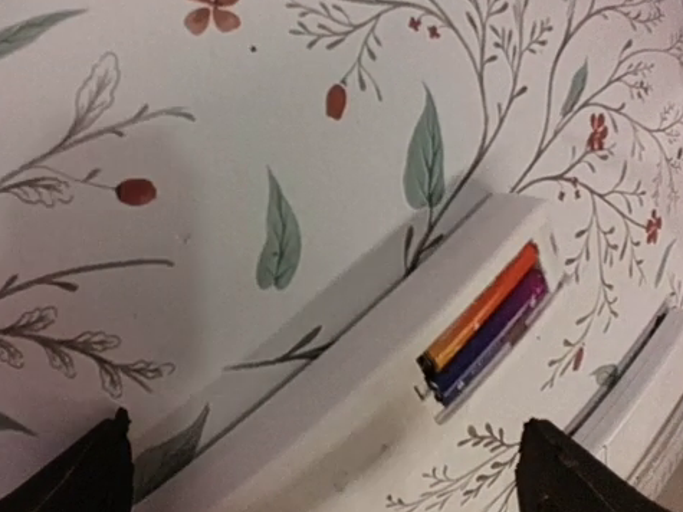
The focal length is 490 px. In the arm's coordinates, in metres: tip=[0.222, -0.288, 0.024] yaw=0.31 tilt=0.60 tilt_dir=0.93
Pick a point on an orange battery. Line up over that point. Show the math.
Orange battery: pixel (453, 338)
Going straight down, the gripper lands at: (315, 441)
Error right in the picture ~ 0.035 m
Error up in the picture ~ 0.018 m
Picture right, in the arm's axes = (cos(yaw), sin(yaw)) = (cos(0.31), sin(0.31)) = (0.952, 0.305)
Picture up, in the arm's axes = (-sin(yaw), cos(yaw)) = (-0.305, 0.952)
Move = error right * picture right + error up * picture up = 0.035 * (0.952, 0.305) + 0.018 * (-0.305, 0.952) = (0.028, 0.028) m
Goal = tip + move = (0.222, -0.288) + (0.028, 0.028) = (0.250, -0.260) m
Length of the move = sqrt(0.028**2 + 0.028**2) = 0.040 m
Lined up before moving (within 0.02 m)? 0.040 >= 0.02, so no
